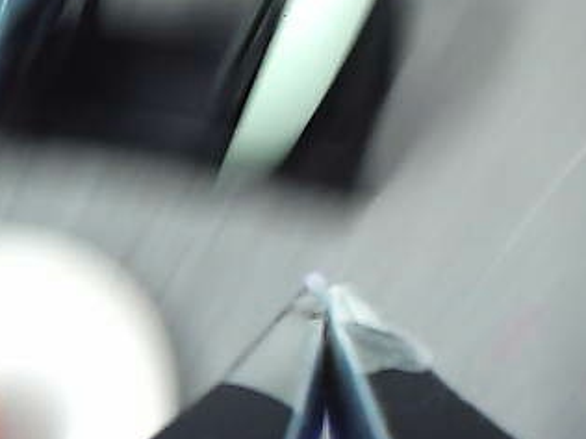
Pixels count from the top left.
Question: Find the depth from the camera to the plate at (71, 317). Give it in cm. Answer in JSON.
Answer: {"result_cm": 36.3}

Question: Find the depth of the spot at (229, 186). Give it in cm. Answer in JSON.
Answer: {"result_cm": 42.1}

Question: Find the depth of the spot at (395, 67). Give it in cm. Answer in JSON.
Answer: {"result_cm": 48.7}

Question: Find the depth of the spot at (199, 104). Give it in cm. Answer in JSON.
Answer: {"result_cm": 46.5}

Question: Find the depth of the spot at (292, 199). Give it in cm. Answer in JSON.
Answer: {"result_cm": 41.8}

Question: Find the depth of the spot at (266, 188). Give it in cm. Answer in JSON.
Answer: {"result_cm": 41.5}

